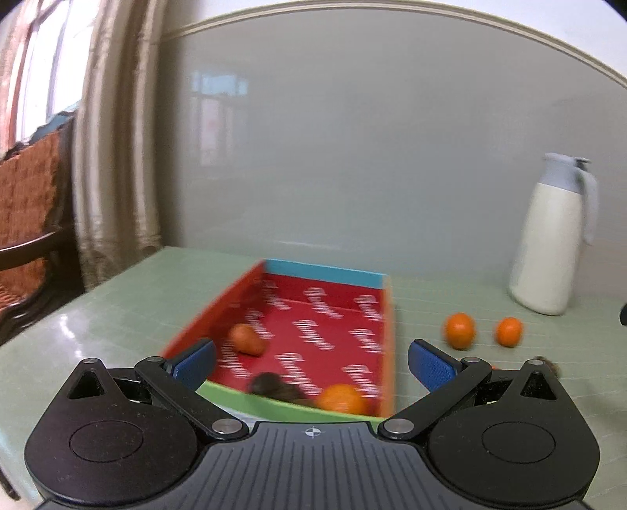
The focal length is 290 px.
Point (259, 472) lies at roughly 0.046 m from the camera.
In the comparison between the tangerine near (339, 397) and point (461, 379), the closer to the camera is point (461, 379).
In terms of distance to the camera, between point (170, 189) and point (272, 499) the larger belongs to point (170, 189).
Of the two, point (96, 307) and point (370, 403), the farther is point (96, 307).
